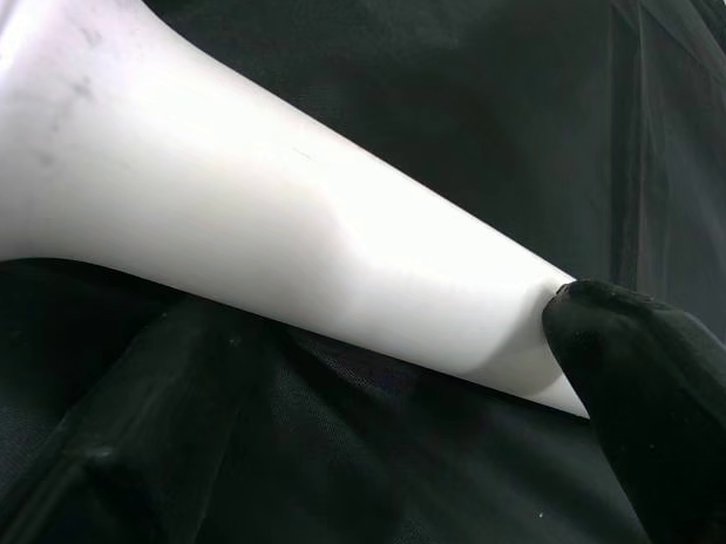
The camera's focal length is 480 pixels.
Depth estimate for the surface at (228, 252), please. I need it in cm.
6.9 cm
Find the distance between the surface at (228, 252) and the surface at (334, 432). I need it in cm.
5.1 cm
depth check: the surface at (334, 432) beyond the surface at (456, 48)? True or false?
False
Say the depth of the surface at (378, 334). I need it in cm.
8.8 cm
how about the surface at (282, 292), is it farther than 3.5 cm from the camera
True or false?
True
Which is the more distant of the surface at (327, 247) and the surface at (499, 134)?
The surface at (499, 134)
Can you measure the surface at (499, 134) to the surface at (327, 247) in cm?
10.4 cm
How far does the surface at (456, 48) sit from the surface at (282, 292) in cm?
11.7 cm
